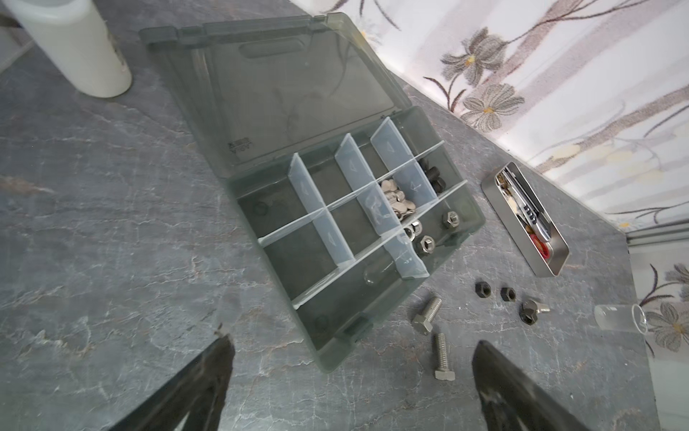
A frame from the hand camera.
Q1. Which edge of the image, right or left, is the white bottle at pixel (65, 26) closer to than the gripper is?
A1. left

Q2. In a mirrored, selfie-style preview of this shot, which way from the silver nut at pixel (450, 220) is the white bottle at pixel (65, 26): left or right?
A2. right

Q3. Scanning the photo bottom row first and moving up, which gets encountered later, the white bottle at pixel (65, 26) or the silver nut at pixel (450, 220)?
A3. the white bottle

Q4. Would shoving the silver nut at pixel (450, 220) leftward bring it closer to the middle of the picture?
A4. yes

Q5. If someone denied that the white bottle at pixel (65, 26) is nearer the camera than the silver nut at pixel (450, 220), would they be wrong or right?
A5. wrong

